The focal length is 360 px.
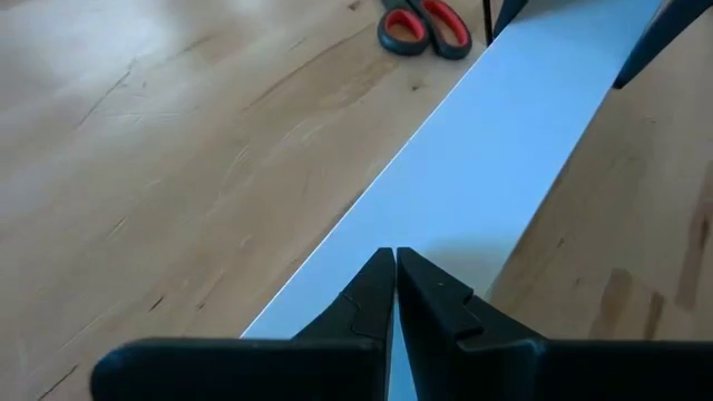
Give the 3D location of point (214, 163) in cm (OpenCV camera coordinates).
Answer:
(-7.8, -2.2, 19.5)

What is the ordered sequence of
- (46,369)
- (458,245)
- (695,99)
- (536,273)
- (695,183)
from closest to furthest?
(458,245), (46,369), (536,273), (695,183), (695,99)

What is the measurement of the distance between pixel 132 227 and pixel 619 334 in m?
0.241

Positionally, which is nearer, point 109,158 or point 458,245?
point 458,245

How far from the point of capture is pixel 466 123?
0.432 feet

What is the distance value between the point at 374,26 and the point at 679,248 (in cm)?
25.1

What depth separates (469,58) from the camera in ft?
0.907

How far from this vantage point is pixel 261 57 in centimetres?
24.5

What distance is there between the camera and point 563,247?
0.196 meters

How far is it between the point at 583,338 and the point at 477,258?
0.110m

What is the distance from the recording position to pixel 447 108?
13.5cm

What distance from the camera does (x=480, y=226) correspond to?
11.4 centimetres

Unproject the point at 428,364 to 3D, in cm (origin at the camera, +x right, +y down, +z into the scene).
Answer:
(1.4, 3.3, 7.4)

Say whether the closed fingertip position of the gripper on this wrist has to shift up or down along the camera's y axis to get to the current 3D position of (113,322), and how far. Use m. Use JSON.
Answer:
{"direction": "down", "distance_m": 0.030}

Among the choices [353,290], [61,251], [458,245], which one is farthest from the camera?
[61,251]

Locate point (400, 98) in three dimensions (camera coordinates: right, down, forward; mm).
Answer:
(28, -71, 241)

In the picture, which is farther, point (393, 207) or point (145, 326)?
point (145, 326)

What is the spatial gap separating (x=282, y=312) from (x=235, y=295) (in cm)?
6.6

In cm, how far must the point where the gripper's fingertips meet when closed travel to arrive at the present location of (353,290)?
3.6

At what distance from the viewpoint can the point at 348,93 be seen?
23.7cm

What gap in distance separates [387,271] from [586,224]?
173mm

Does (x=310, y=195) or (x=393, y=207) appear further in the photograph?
(x=310, y=195)

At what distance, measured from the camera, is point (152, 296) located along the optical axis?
15.5 centimetres

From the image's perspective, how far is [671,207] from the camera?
0.730ft

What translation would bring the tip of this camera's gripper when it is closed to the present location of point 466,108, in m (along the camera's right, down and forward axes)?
(0.030, -0.055, 0.025)

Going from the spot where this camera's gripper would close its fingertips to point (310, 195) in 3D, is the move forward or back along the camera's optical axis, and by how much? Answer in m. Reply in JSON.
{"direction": "forward", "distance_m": 0.083}

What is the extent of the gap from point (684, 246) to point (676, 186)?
0.156 ft
